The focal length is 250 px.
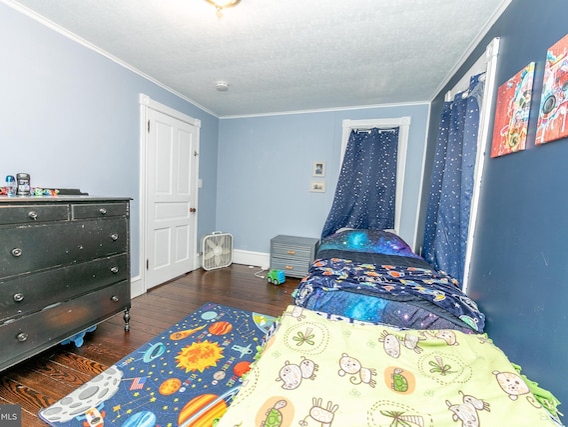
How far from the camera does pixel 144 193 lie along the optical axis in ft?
8.75

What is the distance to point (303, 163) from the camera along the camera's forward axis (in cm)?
371

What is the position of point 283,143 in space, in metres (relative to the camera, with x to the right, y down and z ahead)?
(-0.03, -1.06, 3.77)

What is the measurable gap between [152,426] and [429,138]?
12.0ft

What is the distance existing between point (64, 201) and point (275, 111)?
2.89 meters

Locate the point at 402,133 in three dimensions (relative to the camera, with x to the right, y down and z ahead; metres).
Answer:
(1.52, -1.03, 3.29)

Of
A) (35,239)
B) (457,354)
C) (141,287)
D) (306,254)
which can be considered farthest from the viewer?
(306,254)

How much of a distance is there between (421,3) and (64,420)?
10.0 ft

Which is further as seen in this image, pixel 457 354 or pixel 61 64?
pixel 61 64

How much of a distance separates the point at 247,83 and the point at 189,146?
1.18 meters

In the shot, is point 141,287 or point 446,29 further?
point 141,287

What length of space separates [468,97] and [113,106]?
3005 millimetres

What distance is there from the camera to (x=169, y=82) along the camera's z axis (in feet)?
8.98

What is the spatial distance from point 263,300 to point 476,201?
2.09 m

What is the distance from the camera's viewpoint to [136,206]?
8.60 ft

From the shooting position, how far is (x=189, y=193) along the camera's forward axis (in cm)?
341

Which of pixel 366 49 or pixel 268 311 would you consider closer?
pixel 366 49

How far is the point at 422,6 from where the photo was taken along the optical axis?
1.61 meters

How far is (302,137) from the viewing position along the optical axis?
3.68 m

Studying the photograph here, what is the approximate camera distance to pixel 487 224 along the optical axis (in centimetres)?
160

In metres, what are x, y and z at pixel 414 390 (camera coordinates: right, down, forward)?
(0.48, 0.66, 0.95)

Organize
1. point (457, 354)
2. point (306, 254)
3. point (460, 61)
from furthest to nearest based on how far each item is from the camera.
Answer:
point (306, 254) > point (460, 61) > point (457, 354)

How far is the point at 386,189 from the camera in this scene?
3323 millimetres
